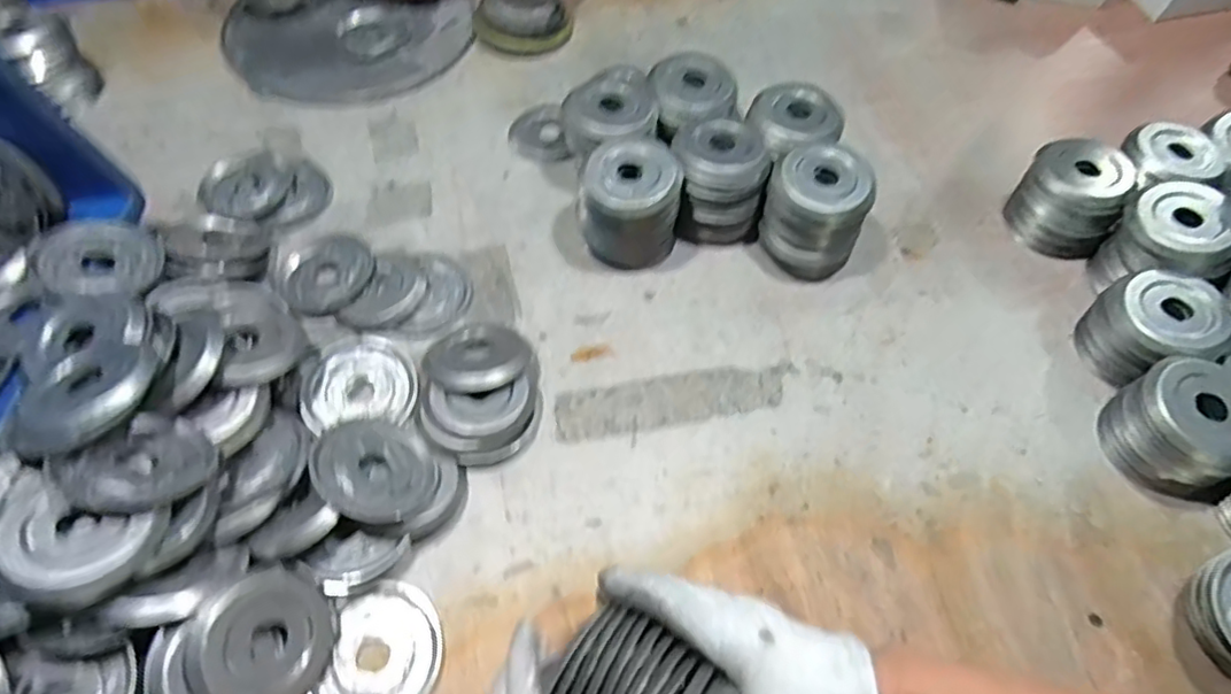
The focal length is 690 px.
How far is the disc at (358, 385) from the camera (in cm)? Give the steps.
Endpoints: (298, 385), (418, 385)
True span ≈ 9.5 cm
Span in pixels = 418 - 298 = 120 px
Depth = focal length * true span / span in pixels = 690 * 9.5 / 120 = 54.6 cm
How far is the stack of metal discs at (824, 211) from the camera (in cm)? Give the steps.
Endpoints: (817, 143), (817, 281)
True span ≈ 12.2 cm
Span in pixels = 281 - 143 = 138 px
Depth = focal length * true span / span in pixels = 690 * 12.2 / 138 = 61.0 cm
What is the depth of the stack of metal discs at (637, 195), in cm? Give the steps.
Endpoints: (631, 137), (631, 270)
True span ≈ 11.7 cm
Span in pixels = 270 - 137 = 133 px
Depth = focal length * true span / span in pixels = 690 * 11.7 / 133 = 60.7 cm
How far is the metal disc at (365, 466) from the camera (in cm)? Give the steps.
Endpoints: (309, 472), (435, 472)
True span ≈ 8.8 cm
Span in pixels = 435 - 309 = 126 px
Depth = focal length * true span / span in pixels = 690 * 8.8 / 126 = 48.2 cm
